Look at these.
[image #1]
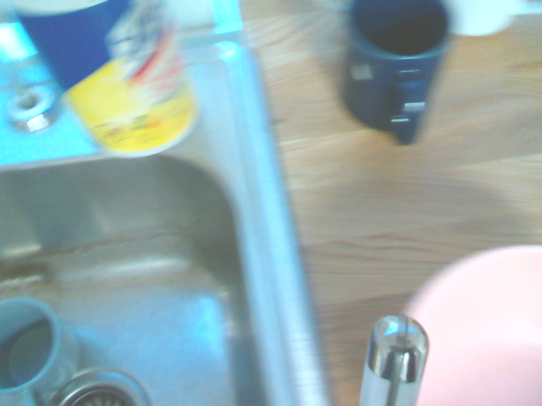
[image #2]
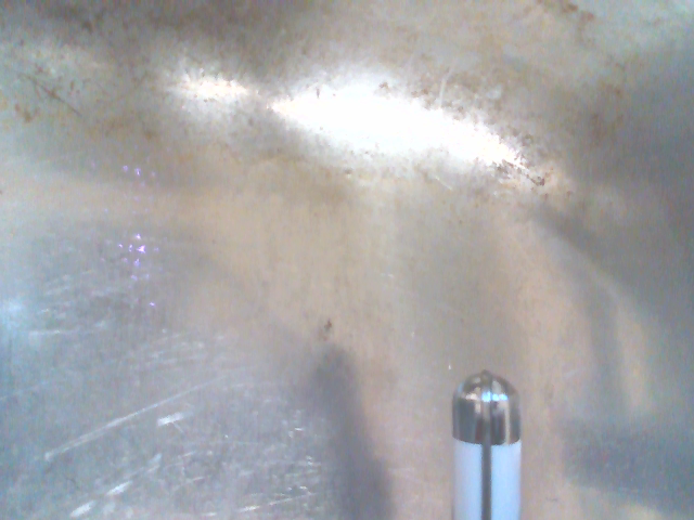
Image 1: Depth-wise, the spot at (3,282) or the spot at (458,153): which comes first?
spot at (458,153)
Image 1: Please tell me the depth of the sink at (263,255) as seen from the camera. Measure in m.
0.393
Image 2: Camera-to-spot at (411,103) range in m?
0.167
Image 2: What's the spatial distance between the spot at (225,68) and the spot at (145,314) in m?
0.060
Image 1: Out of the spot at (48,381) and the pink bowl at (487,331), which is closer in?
pink bowl at (487,331)
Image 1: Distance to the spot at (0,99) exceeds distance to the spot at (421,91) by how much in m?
0.094
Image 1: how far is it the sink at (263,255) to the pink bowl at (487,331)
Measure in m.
0.164
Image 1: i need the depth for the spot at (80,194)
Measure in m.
0.497
